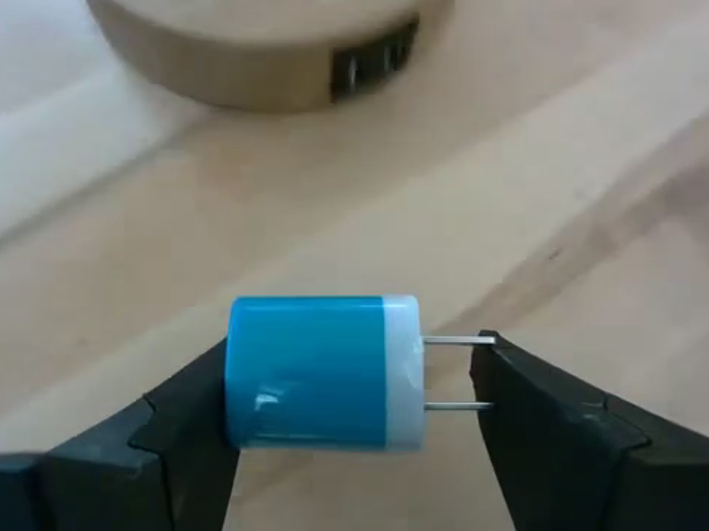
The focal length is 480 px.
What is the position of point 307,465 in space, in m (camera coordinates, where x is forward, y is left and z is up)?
(0.128, 0.013, -0.054)

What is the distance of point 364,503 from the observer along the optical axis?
12.8cm

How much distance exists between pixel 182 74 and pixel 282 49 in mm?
35

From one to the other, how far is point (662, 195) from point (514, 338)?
70 millimetres

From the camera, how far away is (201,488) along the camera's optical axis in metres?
0.070

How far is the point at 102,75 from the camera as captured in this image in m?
0.151

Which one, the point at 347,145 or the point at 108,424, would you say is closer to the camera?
the point at 108,424

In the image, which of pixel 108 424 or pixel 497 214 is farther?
pixel 497 214

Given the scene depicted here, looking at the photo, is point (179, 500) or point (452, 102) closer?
point (179, 500)

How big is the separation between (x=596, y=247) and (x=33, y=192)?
17.4 centimetres

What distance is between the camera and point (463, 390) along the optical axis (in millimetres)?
138

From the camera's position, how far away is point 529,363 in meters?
0.091

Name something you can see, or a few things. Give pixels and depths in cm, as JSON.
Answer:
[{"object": "blue plug adapter", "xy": [321, 368], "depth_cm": 8.0}]

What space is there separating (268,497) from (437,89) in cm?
13.6

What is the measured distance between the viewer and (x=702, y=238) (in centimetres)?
15.8

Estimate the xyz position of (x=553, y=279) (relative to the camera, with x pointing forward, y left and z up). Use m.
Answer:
(0.149, -0.060, -0.004)

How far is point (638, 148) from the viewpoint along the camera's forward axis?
0.163 m

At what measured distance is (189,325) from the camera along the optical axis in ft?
0.440
